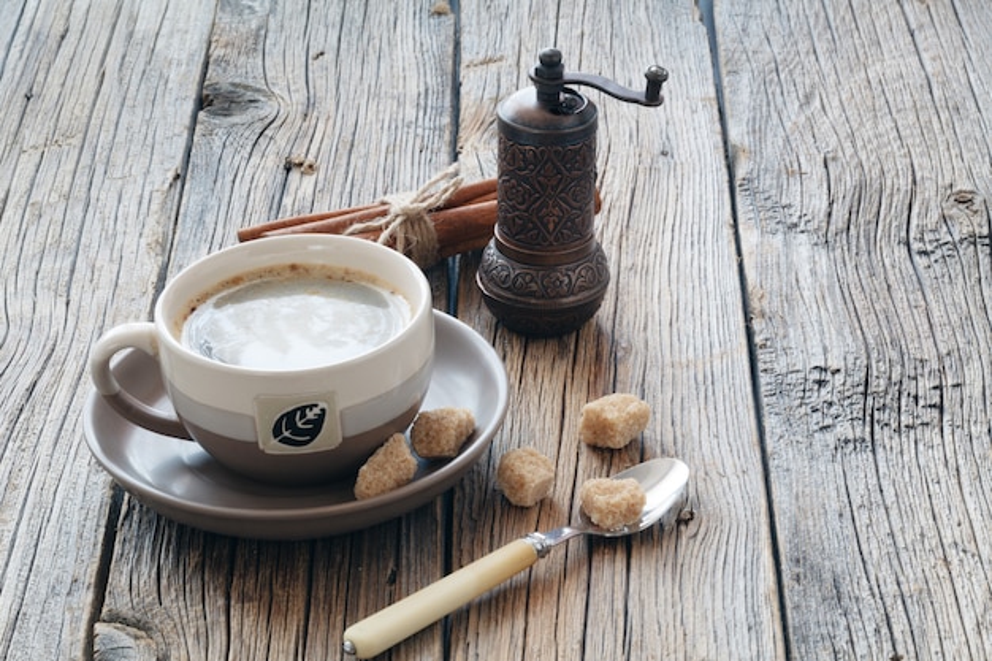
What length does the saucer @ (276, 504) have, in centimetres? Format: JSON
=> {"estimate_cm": 13.9}
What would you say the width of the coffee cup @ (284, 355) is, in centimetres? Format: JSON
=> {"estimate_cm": 8.6}
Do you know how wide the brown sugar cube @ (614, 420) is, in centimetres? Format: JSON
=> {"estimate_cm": 1.9}
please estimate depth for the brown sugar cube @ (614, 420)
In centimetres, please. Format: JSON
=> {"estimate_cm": 75.2}
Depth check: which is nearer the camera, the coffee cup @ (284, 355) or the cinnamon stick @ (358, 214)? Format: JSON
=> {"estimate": "coffee cup"}
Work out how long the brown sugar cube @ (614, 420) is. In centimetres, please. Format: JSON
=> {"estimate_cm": 2.8}
